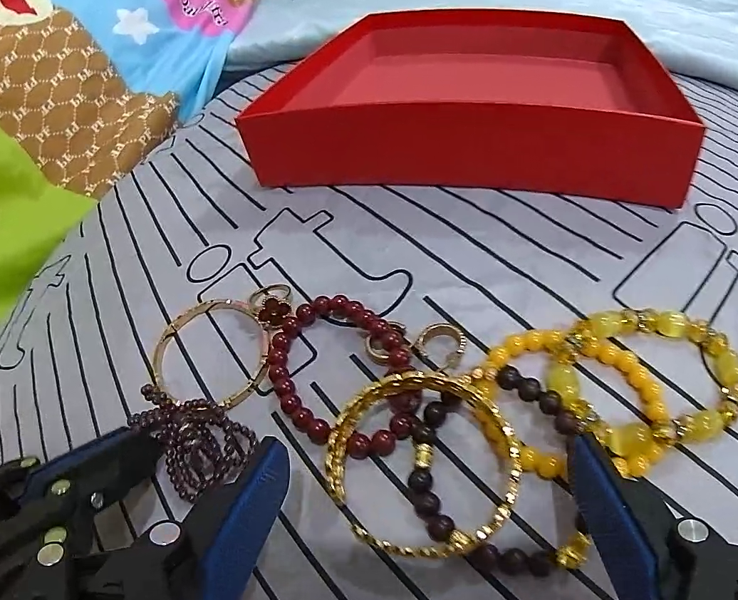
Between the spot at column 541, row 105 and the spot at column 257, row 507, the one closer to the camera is the spot at column 257, row 507.
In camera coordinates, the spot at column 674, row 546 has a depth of 0.06 m.
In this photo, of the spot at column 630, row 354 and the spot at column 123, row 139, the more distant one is the spot at column 123, row 139.
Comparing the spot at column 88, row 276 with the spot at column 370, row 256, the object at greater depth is the spot at column 88, row 276.
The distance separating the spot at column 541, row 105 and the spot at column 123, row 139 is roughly 0.37 m.
